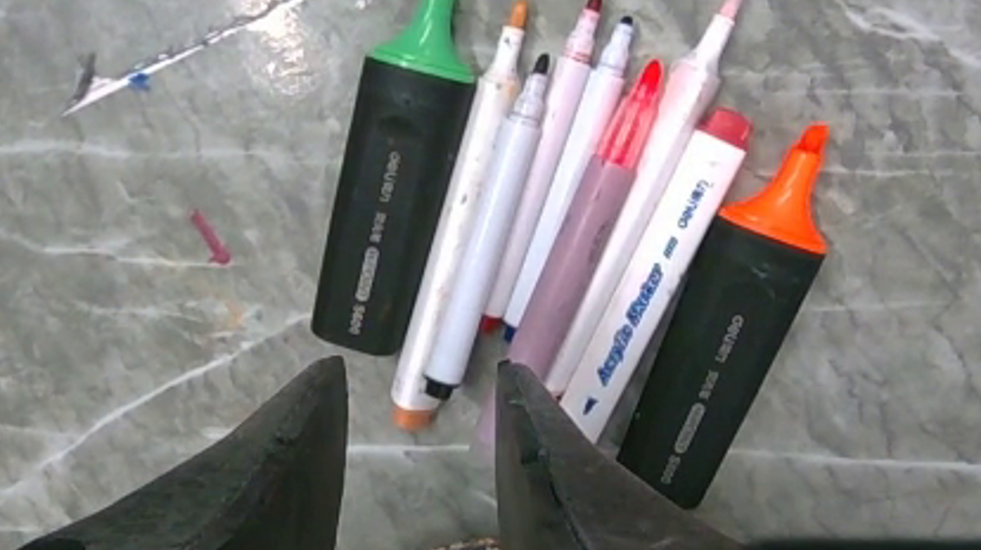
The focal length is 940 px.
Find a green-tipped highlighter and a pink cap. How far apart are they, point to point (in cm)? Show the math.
Green-tipped highlighter: pixel (418, 81), depth ≈ 22.0 cm
Pink cap: pixel (723, 124), depth ≈ 21.8 cm
Gap across the image ≈ 7.2 cm
Depth gap = 22.0 - 21.8 = 0.2 cm
Total distance = sqrt(gap across the image^2 + depth gap^2) = sqrt(7.2^2 + 0.2^2) = 7.2 cm
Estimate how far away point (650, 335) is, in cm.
23.0
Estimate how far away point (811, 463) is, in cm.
24.1
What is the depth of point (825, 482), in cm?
24.2
